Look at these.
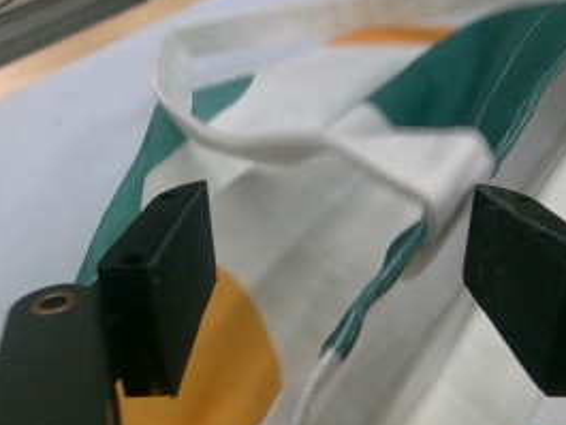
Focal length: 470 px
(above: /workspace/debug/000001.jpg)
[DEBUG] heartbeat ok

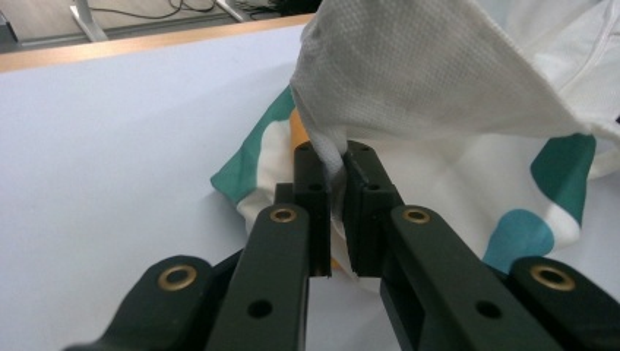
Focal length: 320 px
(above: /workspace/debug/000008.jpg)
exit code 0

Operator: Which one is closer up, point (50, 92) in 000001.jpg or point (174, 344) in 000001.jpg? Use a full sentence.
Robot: From the camera's viewpoint, the closer of point (50, 92) in 000001.jpg and point (174, 344) in 000001.jpg is point (174, 344) in 000001.jpg.
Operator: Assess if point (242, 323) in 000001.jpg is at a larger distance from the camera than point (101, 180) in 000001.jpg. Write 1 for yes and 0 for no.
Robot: 0
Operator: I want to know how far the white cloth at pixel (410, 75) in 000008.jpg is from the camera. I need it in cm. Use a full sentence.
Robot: From the lens, the white cloth at pixel (410, 75) in 000008.jpg is about 9.4 centimeters away.
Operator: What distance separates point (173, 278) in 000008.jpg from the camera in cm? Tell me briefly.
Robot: The camera is separated from point (173, 278) in 000008.jpg by 6.2 centimeters.
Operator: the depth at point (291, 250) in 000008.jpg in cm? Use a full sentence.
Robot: From where the picture was taken, point (291, 250) in 000008.jpg is about 6.5 centimeters away.
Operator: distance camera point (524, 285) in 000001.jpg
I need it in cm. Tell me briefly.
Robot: Point (524, 285) in 000001.jpg sits 8.4 centimeters from the camera.
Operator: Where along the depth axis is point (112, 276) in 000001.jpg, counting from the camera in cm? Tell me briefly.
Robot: Point (112, 276) in 000001.jpg sits 7.6 centimeters from the camera.
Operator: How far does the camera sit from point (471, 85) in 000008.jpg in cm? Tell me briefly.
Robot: Point (471, 85) in 000008.jpg appears at a camera distance of 9.8 centimeters.
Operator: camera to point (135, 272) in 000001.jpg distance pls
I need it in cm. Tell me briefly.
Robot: Point (135, 272) in 000001.jpg is at a depth of 7.5 centimeters.
